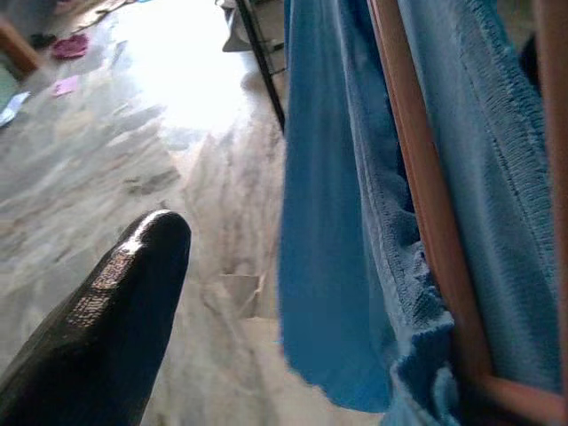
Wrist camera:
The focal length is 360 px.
Which is nearer in depth, the spot at (404, 251) or the spot at (85, 338)? Answer in a sentence.
Answer:
From the camera's viewpoint, the closer of the spot at (404, 251) and the spot at (85, 338) is the spot at (85, 338).
Which is nearer in depth, the spot at (437, 179) or the spot at (3, 276)? Answer in a sentence.
Answer:
From the camera's viewpoint, the closer of the spot at (437, 179) and the spot at (3, 276) is the spot at (437, 179).
For this image, determine the depth of the spot at (514, 142). Use cm. Answer in a sentence.
Answer:
Measured from the camera, the spot at (514, 142) is 7.0 centimeters away.
Find the distance between the spot at (448, 246) and the camera. Use cm. Tell me briefly.
Answer:
The spot at (448, 246) is at a depth of 7.3 centimeters.
